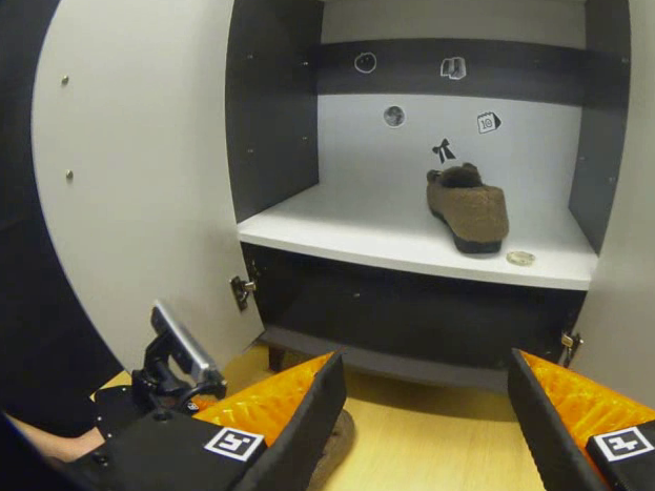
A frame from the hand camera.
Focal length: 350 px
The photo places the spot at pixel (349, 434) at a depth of 17.3 inches.
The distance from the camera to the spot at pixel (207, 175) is 16.4 inches.
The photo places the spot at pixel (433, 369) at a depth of 16.8 inches.
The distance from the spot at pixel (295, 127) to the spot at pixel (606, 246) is 20.9 inches.
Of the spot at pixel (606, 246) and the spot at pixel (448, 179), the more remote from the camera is the spot at pixel (448, 179).
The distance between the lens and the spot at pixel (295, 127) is 22.7 inches.
